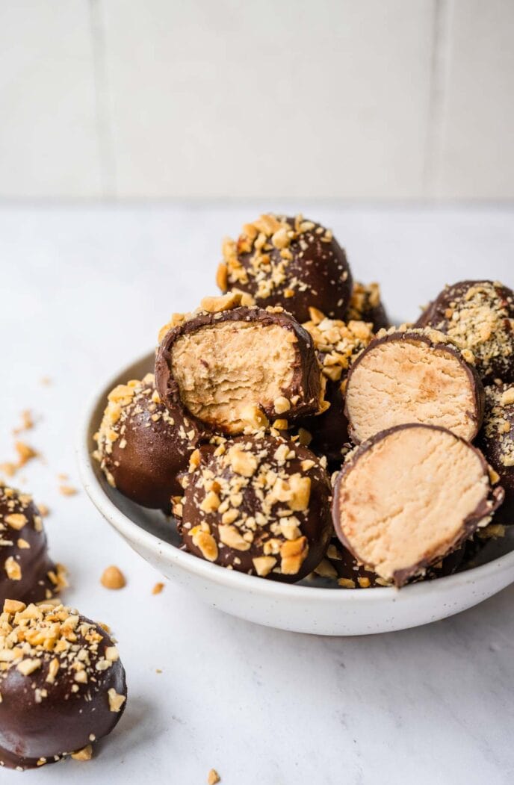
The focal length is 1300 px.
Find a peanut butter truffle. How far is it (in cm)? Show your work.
Location: (412, 499)
Opposite edges: (341, 541), (481, 455)
Span in pixels = sqrt((481 - 341)**2 + (541 - 455)**2) = 164 px
True span ~ 3.3 cm
Depth = focal length * true span / span in pixels = 1300 * 3.3 / 164 = 26.2 cm
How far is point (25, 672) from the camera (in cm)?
26.7
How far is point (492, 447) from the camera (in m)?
0.29
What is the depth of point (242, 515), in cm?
27.1
